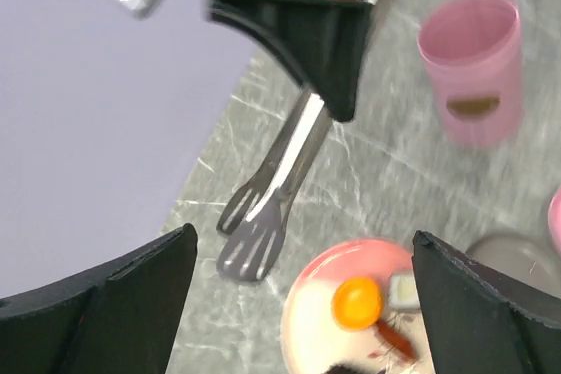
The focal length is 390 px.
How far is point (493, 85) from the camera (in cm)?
41.4
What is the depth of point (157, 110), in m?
0.68
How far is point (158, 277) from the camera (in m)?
0.12
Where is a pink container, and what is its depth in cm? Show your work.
Position in the image: (470, 43)
Endpoints: (427, 72), (521, 69)
Span in pixels = sqrt((521 - 427)**2 + (72 - 69)**2) = 94 px
Real span ~ 10.2 cm
Depth = focal length * real span / span in pixels = 390 * 10.2 / 94 = 42.3 cm
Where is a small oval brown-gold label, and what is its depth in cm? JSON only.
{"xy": [476, 108], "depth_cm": 44.3}
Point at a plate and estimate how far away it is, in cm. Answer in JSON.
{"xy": [314, 343], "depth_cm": 48.4}
